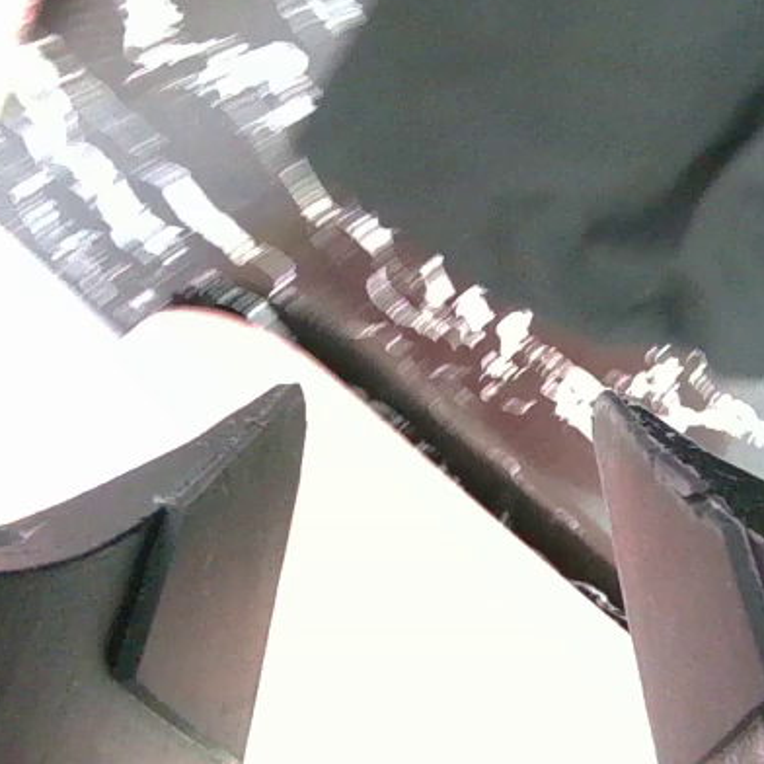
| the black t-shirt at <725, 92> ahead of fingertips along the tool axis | 0.103m |
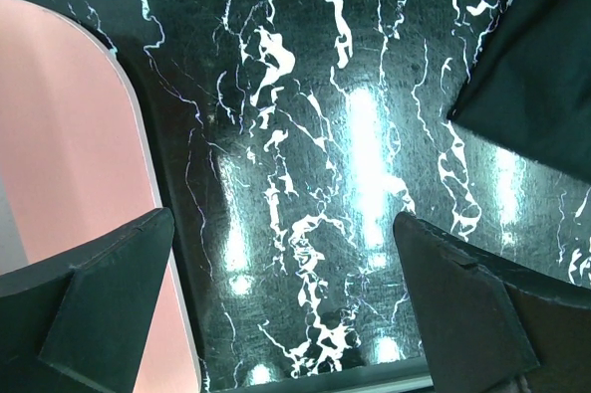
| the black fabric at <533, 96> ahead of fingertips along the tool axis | 0.163m |
